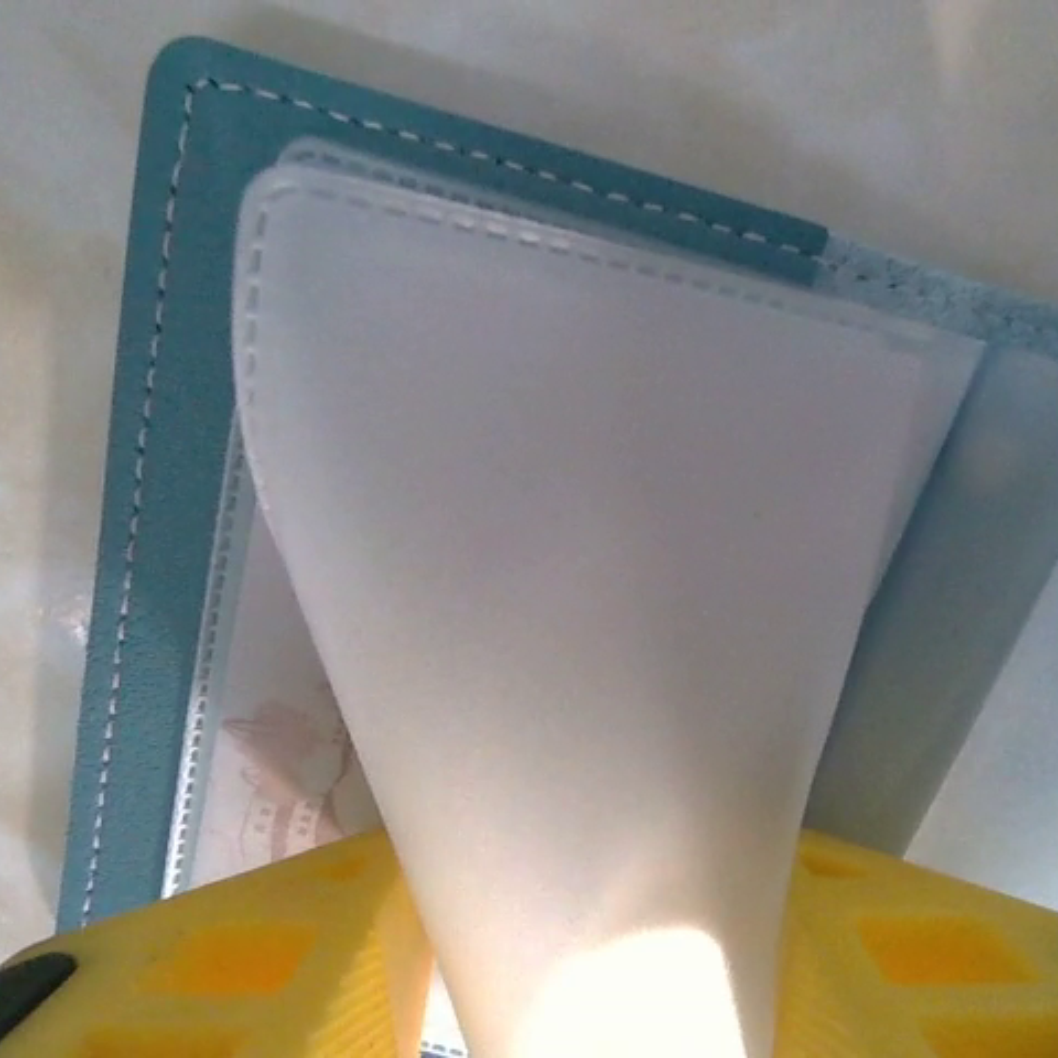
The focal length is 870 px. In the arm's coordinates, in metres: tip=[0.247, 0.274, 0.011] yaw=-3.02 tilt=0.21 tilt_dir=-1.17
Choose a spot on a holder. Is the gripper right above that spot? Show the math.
Holder: pixel (124, 554)
Going straight down, the gripper lands at: (585, 865)
Offset right in the picture ≈ -0.047 m
Offset up in the picture ≈ 0.034 m
Picture right, in the arm's axes = (cos(yaw), sin(yaw)) = (cos(-3.02), sin(-3.02)) = (-0.993, -0.121)
Picture up, in the arm's axes = (-sin(yaw), cos(yaw)) = (0.121, -0.993)
Move = offset right * picture right + offset up * picture up = -0.047 * (-0.993, -0.121) + 0.034 * (0.121, -0.993) = (0.051, -0.028) m
New position = tip + move = (0.247, 0.274) + (0.051, -0.028) = (0.298, 0.246) m
Distance to move = sqrt(0.051^2 + (-0.028)^2) = 0.058 m
Lined up (within 0.02 m)? 0.058 >= 0.02, so no
